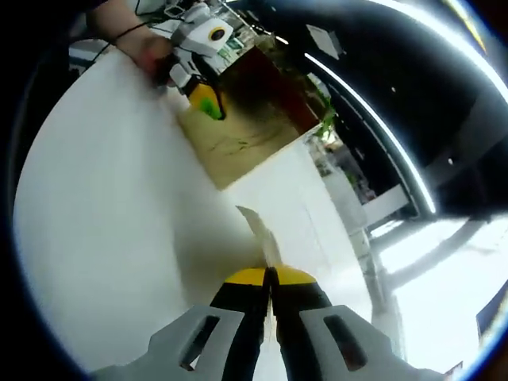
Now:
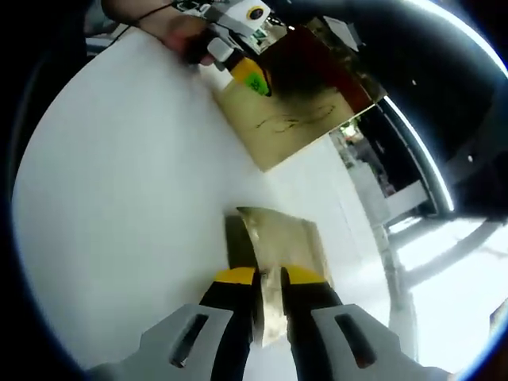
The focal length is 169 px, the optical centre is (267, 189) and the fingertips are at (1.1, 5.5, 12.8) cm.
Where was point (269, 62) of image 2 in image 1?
[226, 83]
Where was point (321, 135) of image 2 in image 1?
[270, 155]
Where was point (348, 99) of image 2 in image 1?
[295, 119]
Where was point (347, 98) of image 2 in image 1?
[295, 117]
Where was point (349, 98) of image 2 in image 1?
[297, 118]
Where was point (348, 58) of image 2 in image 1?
[300, 77]
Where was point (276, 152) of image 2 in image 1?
[230, 173]
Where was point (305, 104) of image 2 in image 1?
[257, 125]
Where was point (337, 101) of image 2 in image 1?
[286, 122]
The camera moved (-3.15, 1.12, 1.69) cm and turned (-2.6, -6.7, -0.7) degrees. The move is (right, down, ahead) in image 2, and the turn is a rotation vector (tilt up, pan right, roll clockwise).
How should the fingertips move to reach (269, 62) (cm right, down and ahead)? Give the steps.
In image 1: (226, 83)
Lens distortion: too large to triangulate
Estimated depth ≈ 15.3 cm
Right of the camera ≈ 0.2 cm
Down from the camera ≈ -14.6 cm
Offset = (right, down, depth) - fingertips = (0.2, -14.6, 15.3) - (1.1, 5.5, 12.8) = (-0.9, -20.1, 2.5) cm
Would the fingertips close on that exact spot? no
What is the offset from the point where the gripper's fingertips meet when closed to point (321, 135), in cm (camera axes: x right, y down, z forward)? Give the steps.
In image 1: (270, 155)
Lens distortion: too large to triangulate
Estimated depth ≈ 16.3 cm
Right of the camera ≈ 5.5 cm
Down from the camera ≈ -5.7 cm
Offset = (right, down, depth) - fingertips = (5.5, -5.7, 16.3) - (1.1, 5.5, 12.8) = (4.4, -11.2, 3.5) cm
Would the fingertips close on that exact spot? no
